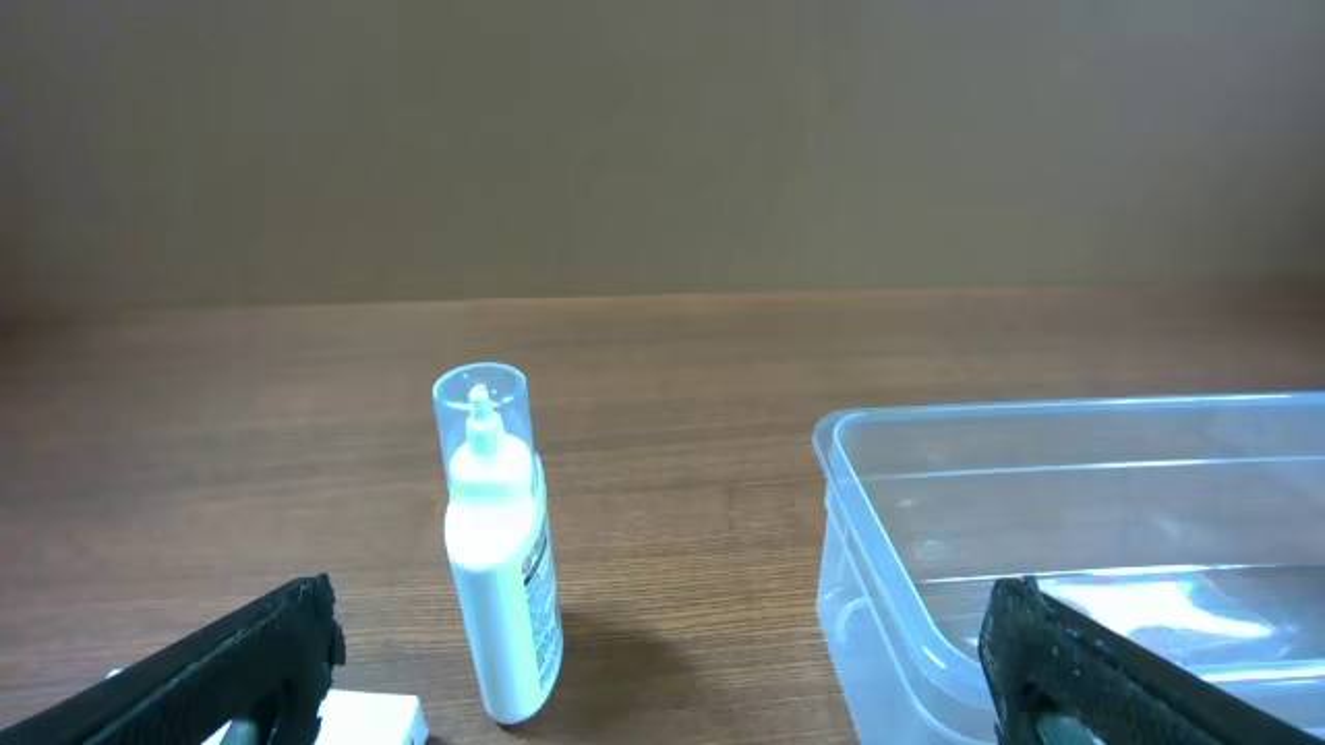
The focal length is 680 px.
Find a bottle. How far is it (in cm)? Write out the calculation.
Position in the image: (499, 530)
Edge pixels: (448, 549), (549, 537)
Size in the image = sqrt((549 - 448)^2 + (549 - 537)^2) = 102 px
Actual size: about 3.2 cm
Depth = focal length * actual size / size in the image = 680 * 3.2 / 102 = 21.3 cm
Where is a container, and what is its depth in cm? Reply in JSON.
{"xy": [1143, 499], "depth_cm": 30.0}
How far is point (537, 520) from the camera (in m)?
0.22
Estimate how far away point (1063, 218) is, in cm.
60.2
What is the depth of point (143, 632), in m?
0.30
